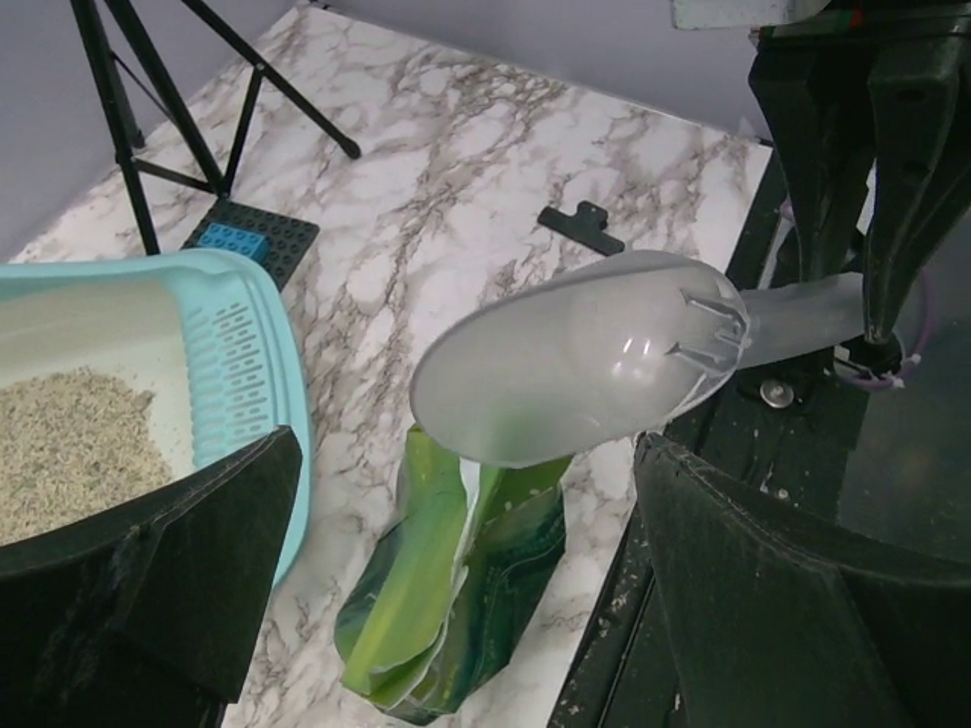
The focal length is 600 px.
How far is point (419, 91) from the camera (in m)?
0.774
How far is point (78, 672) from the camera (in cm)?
7.1
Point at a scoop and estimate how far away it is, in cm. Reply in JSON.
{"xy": [592, 357], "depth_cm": 17.4}
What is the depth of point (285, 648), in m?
0.460
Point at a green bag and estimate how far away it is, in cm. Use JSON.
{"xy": [436, 613], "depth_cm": 24.6}
